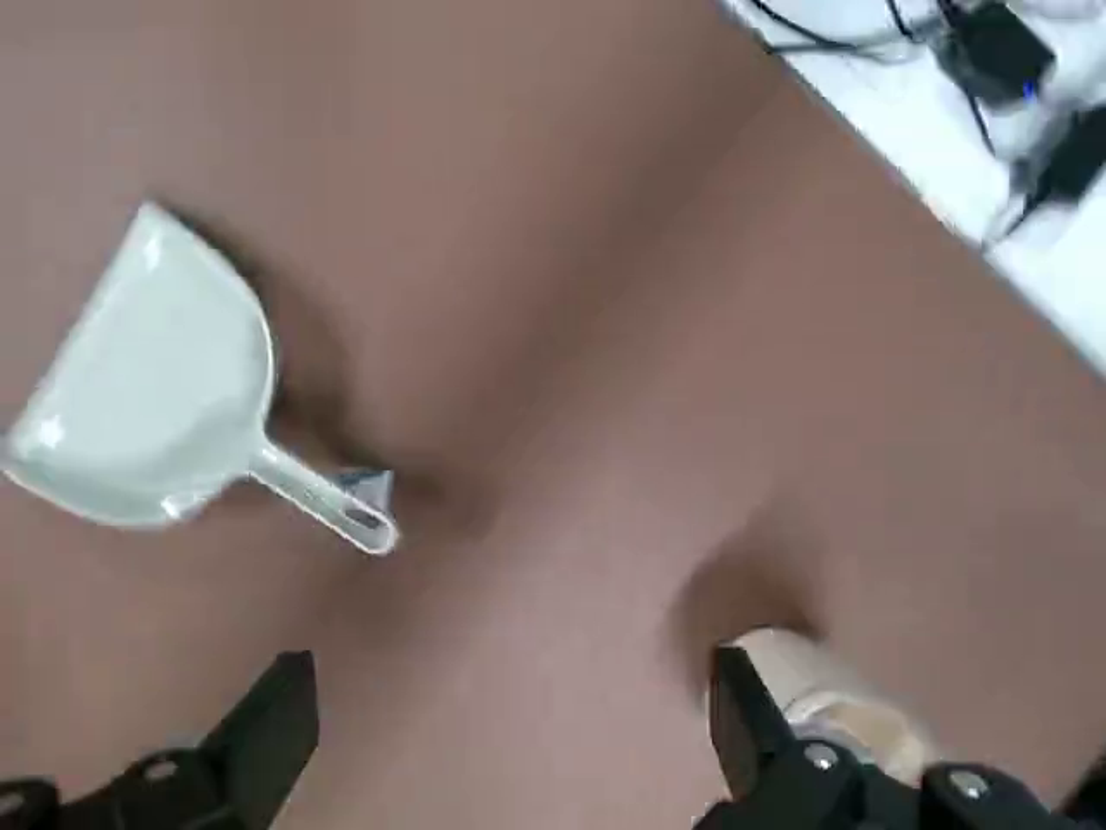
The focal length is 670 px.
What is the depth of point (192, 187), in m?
0.516
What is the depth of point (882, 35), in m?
0.564
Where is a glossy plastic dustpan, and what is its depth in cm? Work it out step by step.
Location: (140, 424)
Edges: (72, 335), (395, 525)
Span in pixels = sqrt((395 - 72)**2 + (525 - 335)**2) = 375 px
Physical span ~ 29.8 cm
Distance from the camera = focal length * physical span / span in pixels = 670 * 29.8 / 375 = 53.2 cm
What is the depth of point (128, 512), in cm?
51.9
